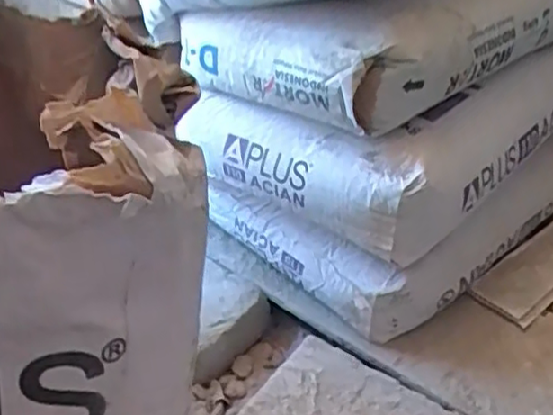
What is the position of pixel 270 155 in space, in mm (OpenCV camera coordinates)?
(-8, -62, 805)

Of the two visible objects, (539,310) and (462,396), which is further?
(539,310)

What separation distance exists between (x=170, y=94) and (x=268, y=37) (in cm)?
33.1

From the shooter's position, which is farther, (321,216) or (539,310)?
(539,310)

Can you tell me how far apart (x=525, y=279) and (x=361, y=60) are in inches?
16.74

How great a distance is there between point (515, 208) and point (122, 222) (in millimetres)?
685

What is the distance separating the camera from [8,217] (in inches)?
12.38

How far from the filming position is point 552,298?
905 millimetres

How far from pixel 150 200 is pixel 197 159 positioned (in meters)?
0.104

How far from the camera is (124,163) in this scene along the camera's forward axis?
341mm

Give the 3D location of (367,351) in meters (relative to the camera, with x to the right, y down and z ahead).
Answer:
(0.115, 0.182, 0.856)

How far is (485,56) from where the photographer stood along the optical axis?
798 millimetres

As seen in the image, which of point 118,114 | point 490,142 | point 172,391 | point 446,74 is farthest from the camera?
point 490,142

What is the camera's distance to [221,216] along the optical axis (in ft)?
3.125

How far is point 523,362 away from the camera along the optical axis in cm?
80.9

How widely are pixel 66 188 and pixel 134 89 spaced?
0.420ft

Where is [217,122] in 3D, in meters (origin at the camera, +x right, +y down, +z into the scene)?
(-0.076, -0.108, 0.861)

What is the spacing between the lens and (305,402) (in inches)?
30.64

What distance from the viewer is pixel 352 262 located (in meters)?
0.815

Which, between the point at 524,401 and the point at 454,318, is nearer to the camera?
the point at 524,401

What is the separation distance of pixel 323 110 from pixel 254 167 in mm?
132

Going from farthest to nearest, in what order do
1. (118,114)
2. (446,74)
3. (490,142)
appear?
(490,142) → (446,74) → (118,114)

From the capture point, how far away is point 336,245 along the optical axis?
2.730 ft
